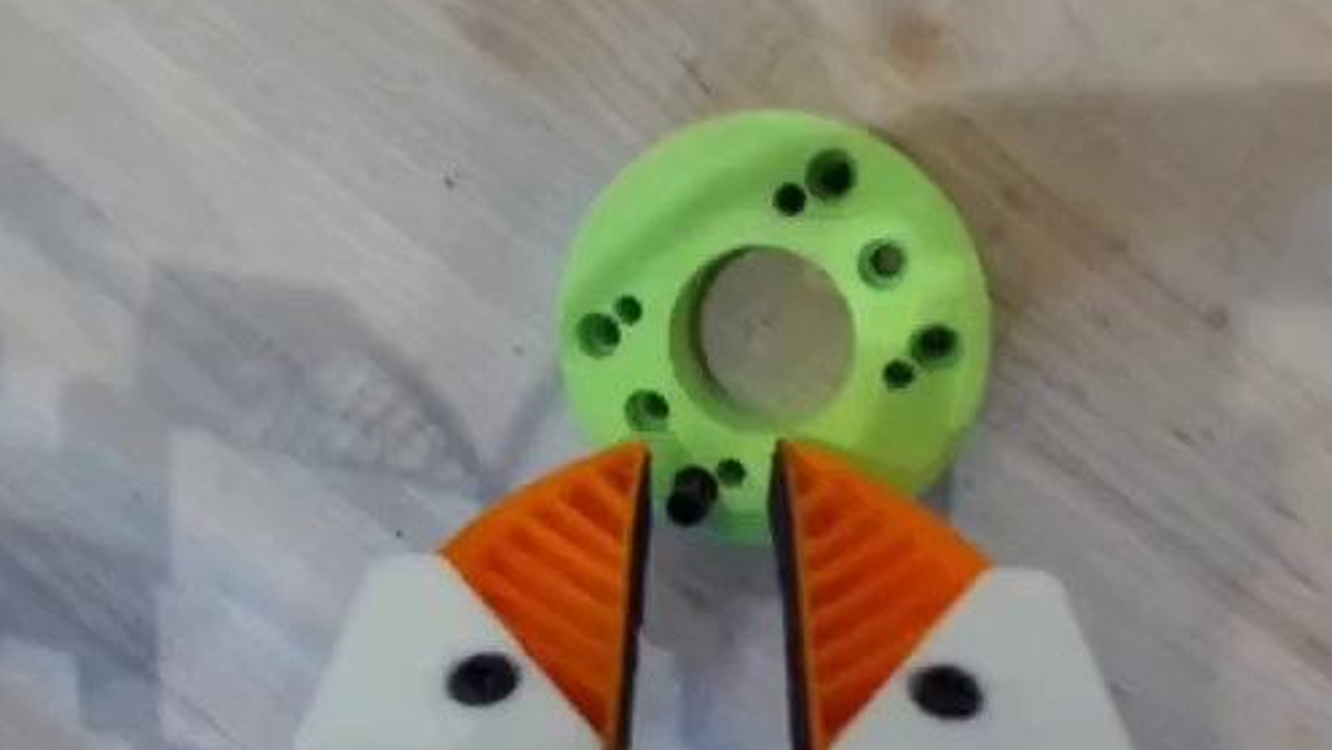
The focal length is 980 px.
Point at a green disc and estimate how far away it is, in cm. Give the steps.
Position in the image: (762, 180)
Edge pixels: (566, 382), (975, 255)
Apparent size = √((975 − 566)² + (382 − 255)²) = 428 px
True size ≈ 9.2 cm
Depth = focal length × true size / apparent size = 980 × 9.2 / 428 = 21.1 cm
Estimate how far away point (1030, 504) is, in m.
0.213
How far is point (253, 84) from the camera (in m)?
0.235
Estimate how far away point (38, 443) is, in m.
0.276
